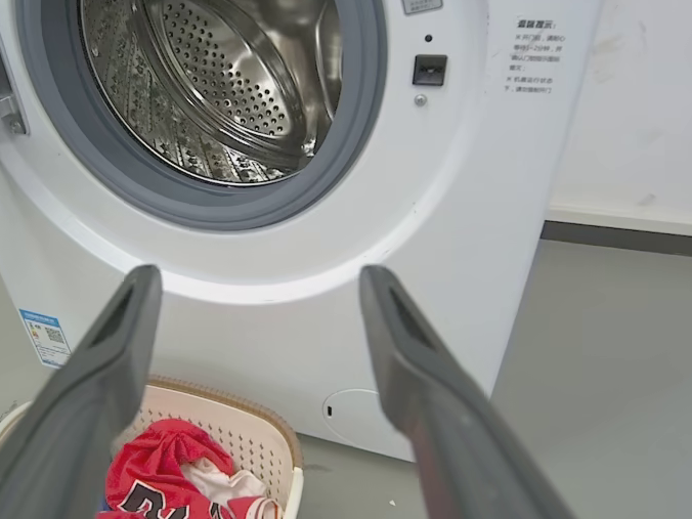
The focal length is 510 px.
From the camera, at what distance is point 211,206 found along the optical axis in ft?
1.607

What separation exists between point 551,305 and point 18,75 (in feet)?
2.805

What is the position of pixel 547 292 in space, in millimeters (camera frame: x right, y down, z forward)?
(341, 57, 952)

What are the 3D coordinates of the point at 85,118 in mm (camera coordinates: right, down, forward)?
(-268, -147, 481)

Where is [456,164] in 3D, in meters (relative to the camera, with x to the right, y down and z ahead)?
(0.081, -0.072, 0.403)

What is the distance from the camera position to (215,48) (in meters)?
0.770

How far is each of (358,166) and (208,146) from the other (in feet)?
1.463

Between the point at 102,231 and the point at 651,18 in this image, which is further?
the point at 651,18

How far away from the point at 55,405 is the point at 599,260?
108.7cm

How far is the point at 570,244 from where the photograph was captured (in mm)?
1077

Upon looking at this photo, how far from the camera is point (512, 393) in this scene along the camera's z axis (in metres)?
0.761

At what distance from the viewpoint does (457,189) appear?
41.0cm

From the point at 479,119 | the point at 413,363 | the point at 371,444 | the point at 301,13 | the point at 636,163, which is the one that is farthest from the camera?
the point at 636,163

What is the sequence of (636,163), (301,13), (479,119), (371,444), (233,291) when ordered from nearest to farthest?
(479,119)
(233,291)
(371,444)
(301,13)
(636,163)

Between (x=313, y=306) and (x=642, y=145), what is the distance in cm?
72.8

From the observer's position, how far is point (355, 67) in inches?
15.16

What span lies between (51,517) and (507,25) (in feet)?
1.185

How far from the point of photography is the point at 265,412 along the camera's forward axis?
0.514 meters

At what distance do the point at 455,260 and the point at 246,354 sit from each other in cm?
26.2

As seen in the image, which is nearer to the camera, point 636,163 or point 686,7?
point 686,7

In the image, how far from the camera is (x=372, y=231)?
464 mm

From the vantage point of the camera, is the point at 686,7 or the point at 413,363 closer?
the point at 413,363

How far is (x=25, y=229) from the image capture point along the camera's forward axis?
20.96 inches
